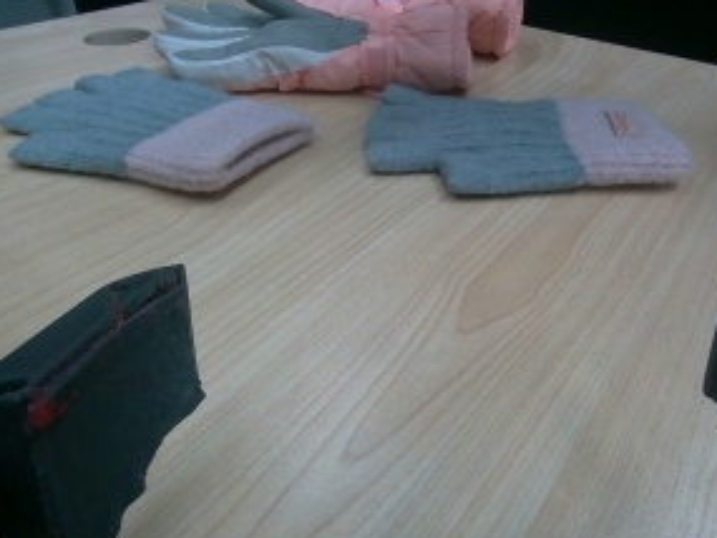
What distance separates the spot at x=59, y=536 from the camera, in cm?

6.5

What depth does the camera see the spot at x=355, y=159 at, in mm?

277

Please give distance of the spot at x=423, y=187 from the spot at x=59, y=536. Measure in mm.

213

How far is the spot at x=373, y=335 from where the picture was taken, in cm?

17.9

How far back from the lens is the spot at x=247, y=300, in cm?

19.4

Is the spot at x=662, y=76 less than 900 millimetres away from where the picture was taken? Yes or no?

yes

